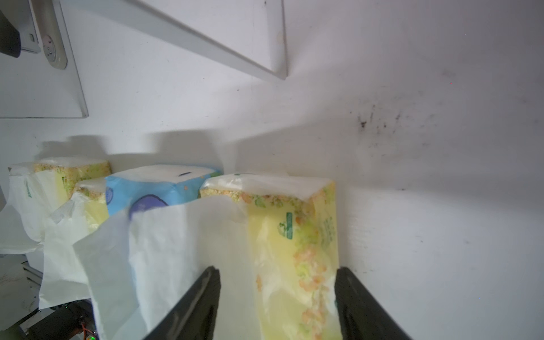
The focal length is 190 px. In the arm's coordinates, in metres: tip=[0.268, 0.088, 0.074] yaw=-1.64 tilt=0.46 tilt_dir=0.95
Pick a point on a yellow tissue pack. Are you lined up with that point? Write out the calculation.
Yellow tissue pack: at (289, 206)
Where the gripper would land: (291, 247)
Error right in the image ≈ -0.002 m
Error up in the image ≈ 0.025 m
Image right, in the arm's axes = (cos(yaw), sin(yaw)) = (cos(-1.64), sin(-1.64)) = (-0.069, -0.998)
Image up, in the arm's axes = (-sin(yaw), cos(yaw)) = (0.998, -0.069)
Move = error right · image right + error up · image up = -0.002 · (-0.069, -0.998) + 0.025 · (0.998, -0.069) = (0.025, 0.000) m
New position = tip + move = (0.268, 0.088) + (0.025, 0.000) = (0.293, 0.088) m
Distance to move = √(0.025² + 0.000²) = 0.025 m
Lined up (within 0.02 m)? 0.025 ≥ 0.02, so no
